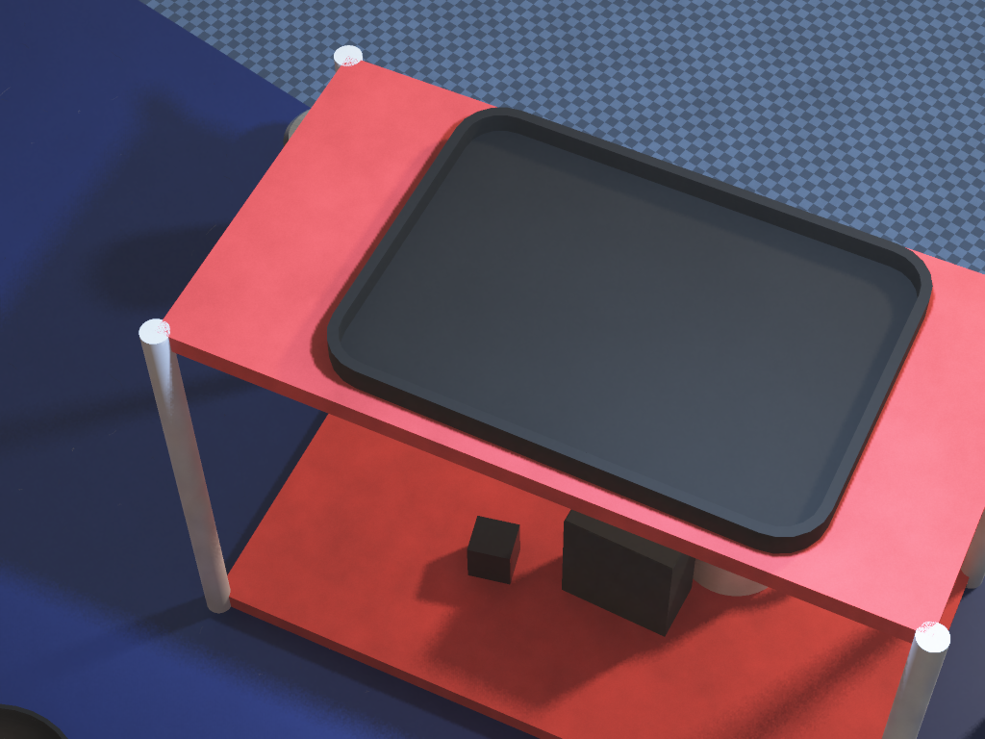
For the block @ (493, 549) and the tray @ (635, 326), whose distance to the camera is larger?
The block, it's more distant.

Q: distance between point (971, 430) and the block @ (493, 549)?
I'd say 0.37 meters.

How far is it from point (589, 686) over to point (939, 634)?
Around 0.36 meters, point to point.

Point (464, 478) is it farther from camera than point (939, 634)? Write 1 for yes and 0 for no.
1

Taking the box @ (624, 573) as the reference, how far behind it is point (267, 125) in depth?
Point (267, 125) sits 0.32 meters further back.

Is the camera more than 2 meters away from point (971, 430)? Write 1 for yes and 0 for no.
0

Tell me how far it is between the tray @ (635, 326) and point (267, 125).
It's about 0.59 meters.

Which is closer: point (876, 266), point (589, 686)?
Should be point (876, 266).

